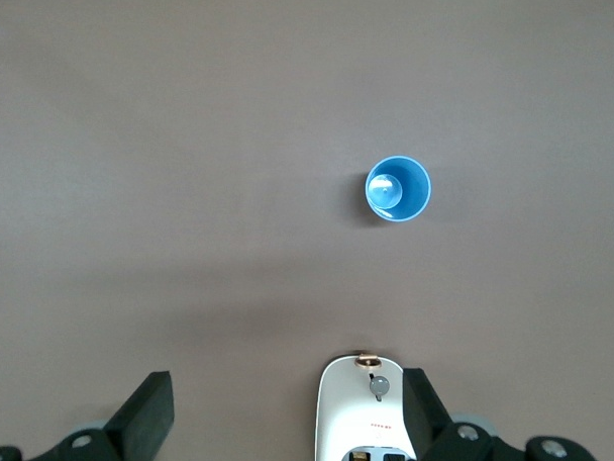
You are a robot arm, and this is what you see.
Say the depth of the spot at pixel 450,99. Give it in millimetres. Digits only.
587
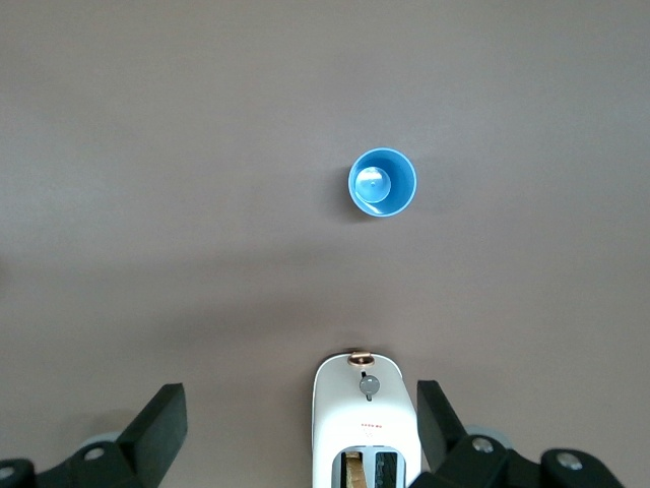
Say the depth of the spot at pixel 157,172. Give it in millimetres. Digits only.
581
